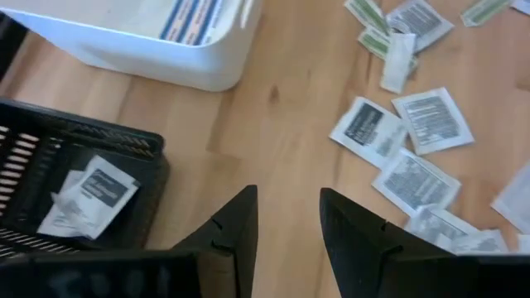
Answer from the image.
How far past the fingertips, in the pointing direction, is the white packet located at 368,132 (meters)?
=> 0.134 m
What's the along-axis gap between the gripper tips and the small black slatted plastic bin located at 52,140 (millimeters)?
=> 137 mm
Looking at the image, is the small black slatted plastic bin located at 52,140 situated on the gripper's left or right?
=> Left
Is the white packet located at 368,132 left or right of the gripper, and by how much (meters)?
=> Right 0.080 m
